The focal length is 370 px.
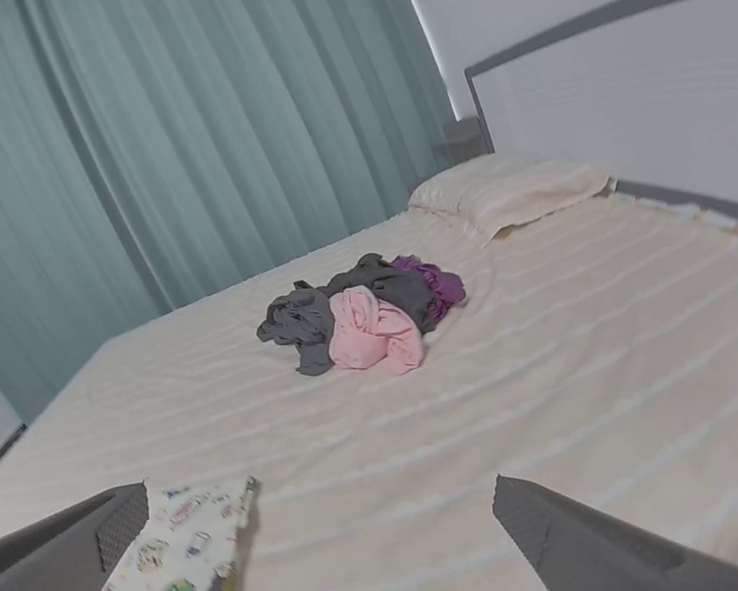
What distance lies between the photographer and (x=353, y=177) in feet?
5.80

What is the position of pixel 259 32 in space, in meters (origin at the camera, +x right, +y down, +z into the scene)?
(-0.460, -1.208, 1.444)

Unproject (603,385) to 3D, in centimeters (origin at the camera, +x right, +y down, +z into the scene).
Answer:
(28.5, 10.4, 41.1)

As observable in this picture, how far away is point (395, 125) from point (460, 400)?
5.227 ft

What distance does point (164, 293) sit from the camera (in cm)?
176.4

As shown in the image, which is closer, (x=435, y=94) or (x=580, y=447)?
(x=580, y=447)

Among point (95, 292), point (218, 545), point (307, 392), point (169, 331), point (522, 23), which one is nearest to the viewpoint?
point (218, 545)

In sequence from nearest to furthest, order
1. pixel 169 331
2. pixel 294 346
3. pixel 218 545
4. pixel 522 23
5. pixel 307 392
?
pixel 218 545 → pixel 307 392 → pixel 294 346 → pixel 522 23 → pixel 169 331

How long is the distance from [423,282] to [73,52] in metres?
1.99

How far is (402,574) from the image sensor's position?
0.29m

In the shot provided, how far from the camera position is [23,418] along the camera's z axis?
185.1 centimetres

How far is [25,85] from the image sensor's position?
1246 millimetres

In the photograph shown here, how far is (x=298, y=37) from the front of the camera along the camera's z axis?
148.8 cm

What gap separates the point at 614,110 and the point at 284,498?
3.660 ft

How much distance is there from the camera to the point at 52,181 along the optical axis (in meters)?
1.46

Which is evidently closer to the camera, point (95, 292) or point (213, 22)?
point (213, 22)

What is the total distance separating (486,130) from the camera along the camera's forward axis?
1479mm

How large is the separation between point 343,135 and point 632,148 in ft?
4.04

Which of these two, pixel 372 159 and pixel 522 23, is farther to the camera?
pixel 372 159

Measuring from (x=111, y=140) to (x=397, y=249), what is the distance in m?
1.49

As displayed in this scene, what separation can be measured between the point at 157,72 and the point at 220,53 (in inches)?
12.17

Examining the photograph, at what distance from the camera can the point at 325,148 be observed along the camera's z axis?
1.69m

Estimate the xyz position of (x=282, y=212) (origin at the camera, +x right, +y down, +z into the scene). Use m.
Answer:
(-0.414, -0.404, 1.746)
